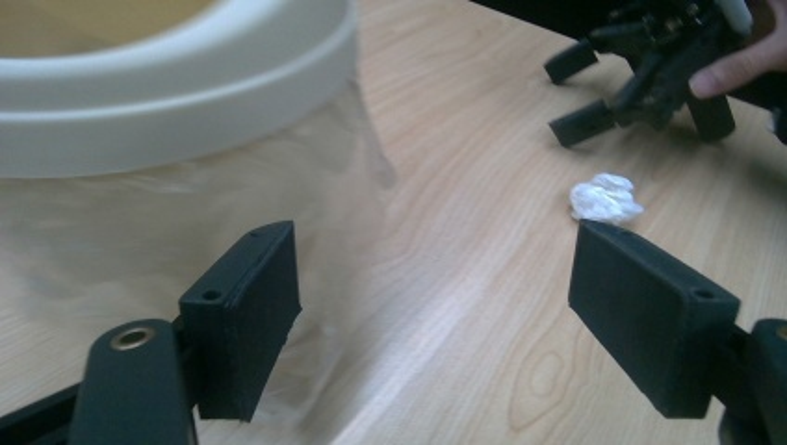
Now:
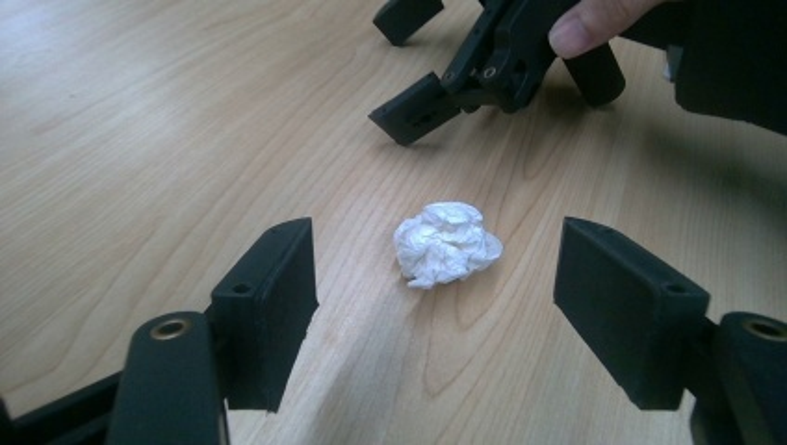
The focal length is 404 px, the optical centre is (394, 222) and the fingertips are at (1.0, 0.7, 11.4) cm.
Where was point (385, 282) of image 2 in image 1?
[560, 221]
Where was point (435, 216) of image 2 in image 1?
[604, 179]
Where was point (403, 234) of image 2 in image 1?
[580, 189]
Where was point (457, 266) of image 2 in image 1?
[616, 210]
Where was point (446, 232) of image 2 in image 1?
[609, 191]
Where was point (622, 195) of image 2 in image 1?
[725, 205]
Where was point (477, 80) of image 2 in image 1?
[636, 105]
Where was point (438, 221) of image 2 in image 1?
[606, 183]
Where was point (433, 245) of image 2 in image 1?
[600, 197]
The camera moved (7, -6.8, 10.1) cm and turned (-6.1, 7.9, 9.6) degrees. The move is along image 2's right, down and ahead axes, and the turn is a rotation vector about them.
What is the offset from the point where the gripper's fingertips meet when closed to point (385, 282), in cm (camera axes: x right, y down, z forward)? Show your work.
Same point in image 1: (560, 221)
Lens distortion: small
Corrected for the turn = (560, 221) rotated by (6.1, -7.9, -9.6) degrees = (494, 157)
Shift in y = 157 − 282 = -125 px
Pixels from centre = 157 − 222 = -65 px
Depth = (focal length × move down − pixels from centre × move ahead) / shift = (404 × (-6.8) − (-65) × 10.1) / (-125) = (-2747.2 − (-656.5)) / (-125) = -2090.7 / (-125) = 16.7 cm
Right of the camera = (x − centre x) × depth / focal length = (385 − 394) × 16.7 / 404 = -0.4 cm
Down from the camera = (y − centre y) × depth / focal length = (282 − 222) × 16.7 / 404 = 2.5 cm
Offset = (right, down, depth) − fingertips = (-0.4, 2.5, 16.7) − (1.0, 0.7, 11.4) = (-1.4, 1.8, 5.3) cm
Would the fingertips close on that exact spot? no
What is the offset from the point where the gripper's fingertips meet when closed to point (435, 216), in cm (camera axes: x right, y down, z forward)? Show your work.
Same point in image 1: (604, 179)
Lens distortion: small
Corrected for the turn = (604, 179) rotated by (6.1, -7.9, -9.6) degrees = (528, 110)
Shift in y = 110 − 216 = -106 px
Pixels from centre = 110 − 222 = -112 px
Depth = (focal length × move down − pixels from centre × move ahead) / shift = (404 × (-6.8) − (-112) × 10.1) / (-106) = (-2747.2 − (-1131.2)) / (-106) = -1616 / (-106) = 15.2 cm
Right of the camera = (x − centre x) × depth / focal length = (435 − 394) × 15.2 / 404 = 1.5 cm
Down from the camera = (y − centre y) × depth / focal length = (216 − 222) × 15.2 / 404 = -0.2 cm
Offset = (right, down, depth) − fingertips = (1.5, -0.2, 15.2) − (1.0, 0.7, 11.4) = (0.5, -0.9, 3.8) cm
Would the fingertips close on that exact spot? no
